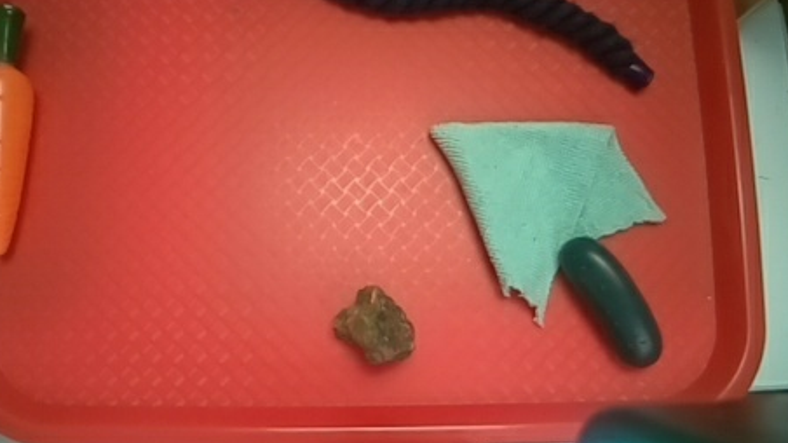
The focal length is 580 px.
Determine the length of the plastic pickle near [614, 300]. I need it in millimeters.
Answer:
Around 71mm long.
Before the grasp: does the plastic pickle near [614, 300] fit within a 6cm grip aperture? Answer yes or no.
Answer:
Yes.
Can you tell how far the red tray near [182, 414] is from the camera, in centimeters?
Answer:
The depth is 28.4cm.
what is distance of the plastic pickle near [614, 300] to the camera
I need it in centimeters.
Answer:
It's 27.5cm away.
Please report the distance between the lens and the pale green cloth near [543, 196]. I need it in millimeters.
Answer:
I'd estimate 288mm.
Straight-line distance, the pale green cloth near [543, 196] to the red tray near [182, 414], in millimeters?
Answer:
211mm or so.
